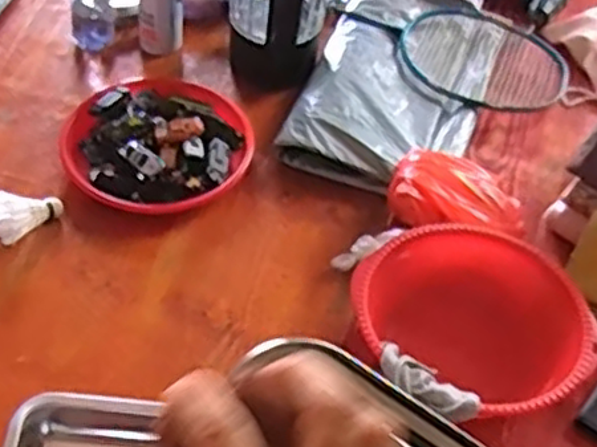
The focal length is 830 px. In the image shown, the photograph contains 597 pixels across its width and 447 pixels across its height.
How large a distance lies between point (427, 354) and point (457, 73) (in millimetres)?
521

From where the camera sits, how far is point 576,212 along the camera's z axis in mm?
1037

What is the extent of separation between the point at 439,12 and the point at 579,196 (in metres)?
0.43

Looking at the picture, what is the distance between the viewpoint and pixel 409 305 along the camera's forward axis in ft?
3.02

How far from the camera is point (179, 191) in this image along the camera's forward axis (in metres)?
1.04

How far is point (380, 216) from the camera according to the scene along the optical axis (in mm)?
1116

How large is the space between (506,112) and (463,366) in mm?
482

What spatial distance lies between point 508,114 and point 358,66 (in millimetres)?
221

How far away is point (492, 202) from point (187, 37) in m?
0.55

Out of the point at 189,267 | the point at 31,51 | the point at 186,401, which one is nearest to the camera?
the point at 186,401

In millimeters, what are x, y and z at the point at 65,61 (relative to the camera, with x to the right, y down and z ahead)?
(-357, -249, 1245)

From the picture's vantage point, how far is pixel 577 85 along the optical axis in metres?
1.28

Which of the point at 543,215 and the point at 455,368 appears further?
the point at 543,215

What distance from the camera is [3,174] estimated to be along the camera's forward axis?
3.480 ft

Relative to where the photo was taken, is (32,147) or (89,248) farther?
(32,147)

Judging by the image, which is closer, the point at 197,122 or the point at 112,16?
the point at 197,122

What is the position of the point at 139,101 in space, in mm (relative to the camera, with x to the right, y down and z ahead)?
(-221, -170, 1138)

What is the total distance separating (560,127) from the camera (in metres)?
1.23

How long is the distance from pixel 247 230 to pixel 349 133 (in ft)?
0.65

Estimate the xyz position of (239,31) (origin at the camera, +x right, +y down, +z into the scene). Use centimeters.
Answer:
(-8.8, -27.7, 120.6)

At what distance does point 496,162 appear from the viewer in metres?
1.17

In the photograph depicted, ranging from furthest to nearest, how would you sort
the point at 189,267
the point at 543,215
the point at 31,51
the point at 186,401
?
the point at 31,51, the point at 543,215, the point at 189,267, the point at 186,401

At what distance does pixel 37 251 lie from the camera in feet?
3.22
